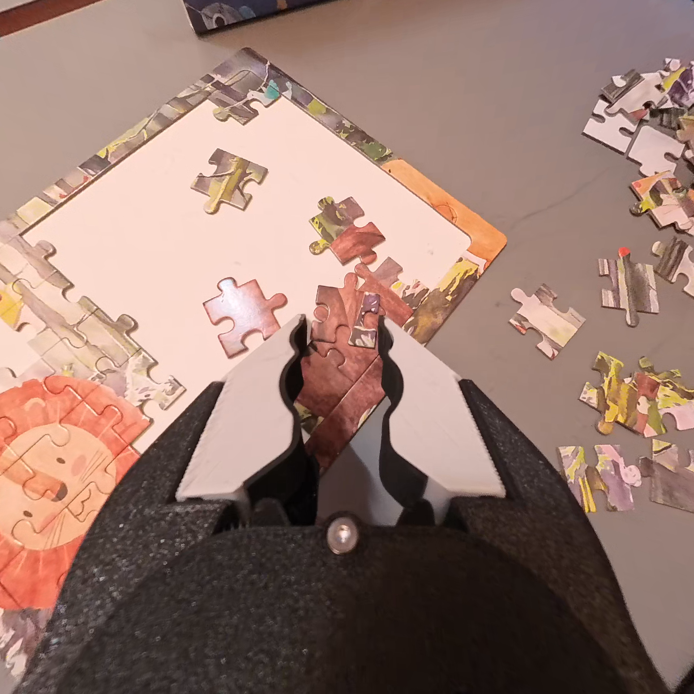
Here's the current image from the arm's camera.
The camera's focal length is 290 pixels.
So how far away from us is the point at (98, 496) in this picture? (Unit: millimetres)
Roughly 131 millimetres from the viewpoint.
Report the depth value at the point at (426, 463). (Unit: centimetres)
The camera is 6.8 centimetres from the point at (426, 463).
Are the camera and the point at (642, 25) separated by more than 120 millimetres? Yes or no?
yes
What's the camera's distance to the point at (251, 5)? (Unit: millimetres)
I'd say 194 millimetres.
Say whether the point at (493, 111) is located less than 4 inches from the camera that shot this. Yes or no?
no
